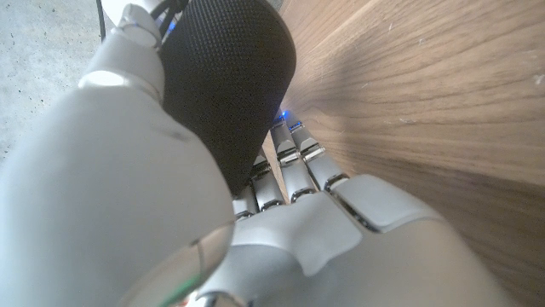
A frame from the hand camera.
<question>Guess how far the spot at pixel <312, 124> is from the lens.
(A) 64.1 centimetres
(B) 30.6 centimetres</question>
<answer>B</answer>
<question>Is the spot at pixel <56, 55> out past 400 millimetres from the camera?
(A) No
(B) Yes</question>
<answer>B</answer>
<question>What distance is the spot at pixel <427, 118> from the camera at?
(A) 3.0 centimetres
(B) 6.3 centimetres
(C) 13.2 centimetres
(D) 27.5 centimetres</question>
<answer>C</answer>
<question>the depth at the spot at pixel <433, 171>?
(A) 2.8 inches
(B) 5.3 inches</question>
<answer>B</answer>
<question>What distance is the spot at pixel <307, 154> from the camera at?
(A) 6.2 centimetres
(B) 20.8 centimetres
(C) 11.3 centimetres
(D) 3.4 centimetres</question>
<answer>C</answer>
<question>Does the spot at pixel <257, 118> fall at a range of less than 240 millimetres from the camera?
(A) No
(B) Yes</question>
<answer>B</answer>
